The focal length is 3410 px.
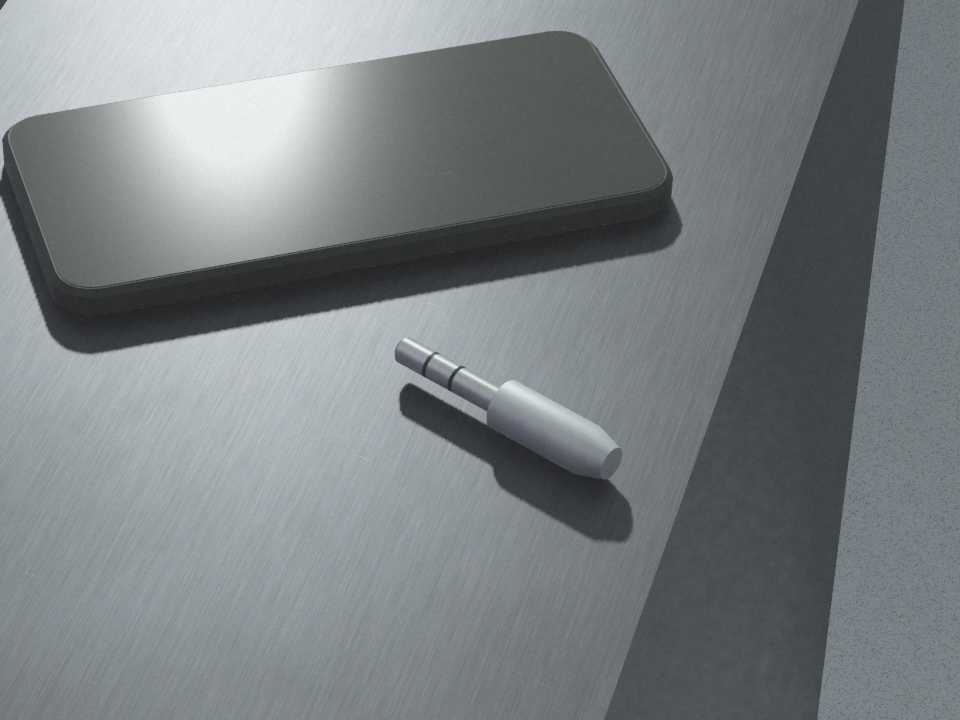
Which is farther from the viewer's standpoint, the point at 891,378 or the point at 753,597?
the point at 891,378

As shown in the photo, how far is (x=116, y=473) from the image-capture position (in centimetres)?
74.9

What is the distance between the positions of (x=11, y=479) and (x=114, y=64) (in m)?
0.159

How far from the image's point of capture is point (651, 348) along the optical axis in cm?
78.7

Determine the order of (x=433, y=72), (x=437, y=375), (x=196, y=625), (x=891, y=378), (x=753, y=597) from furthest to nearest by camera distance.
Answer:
(x=891, y=378)
(x=753, y=597)
(x=433, y=72)
(x=437, y=375)
(x=196, y=625)

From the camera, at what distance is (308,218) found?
808mm

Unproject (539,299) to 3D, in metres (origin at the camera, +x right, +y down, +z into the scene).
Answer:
(0.014, -0.014, 0.800)

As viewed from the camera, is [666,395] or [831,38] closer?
[666,395]

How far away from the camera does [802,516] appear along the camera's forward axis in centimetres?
102.1

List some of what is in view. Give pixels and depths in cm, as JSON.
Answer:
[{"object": "plug", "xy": [521, 414], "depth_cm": 75.2}]

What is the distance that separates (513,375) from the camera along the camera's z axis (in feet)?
2.553

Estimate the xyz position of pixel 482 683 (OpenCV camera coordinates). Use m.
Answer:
(0.001, 0.067, 0.702)

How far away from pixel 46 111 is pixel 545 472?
0.593 feet

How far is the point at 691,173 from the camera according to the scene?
2.753 ft

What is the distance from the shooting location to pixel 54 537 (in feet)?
2.405

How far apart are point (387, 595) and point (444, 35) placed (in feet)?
0.688

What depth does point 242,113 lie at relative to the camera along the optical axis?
0.840 meters

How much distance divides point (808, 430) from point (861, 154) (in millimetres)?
81
